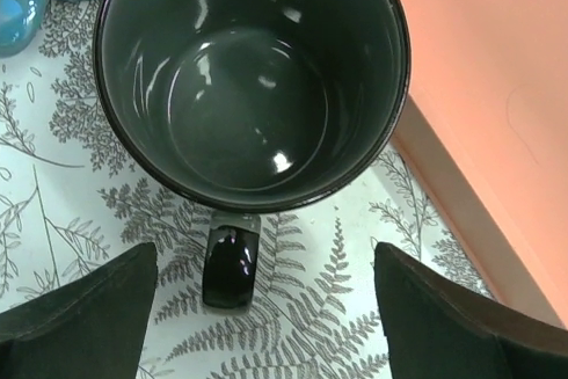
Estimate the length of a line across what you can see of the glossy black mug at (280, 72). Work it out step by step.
Real size ≈ 8.7 cm
Edges: (130, 152), (401, 9)
Size in pixels = sqrt((401 - 130)^2 + (152 - 9)^2) = 306 px
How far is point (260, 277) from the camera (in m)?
0.213
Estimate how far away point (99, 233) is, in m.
0.208
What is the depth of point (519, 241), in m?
0.183
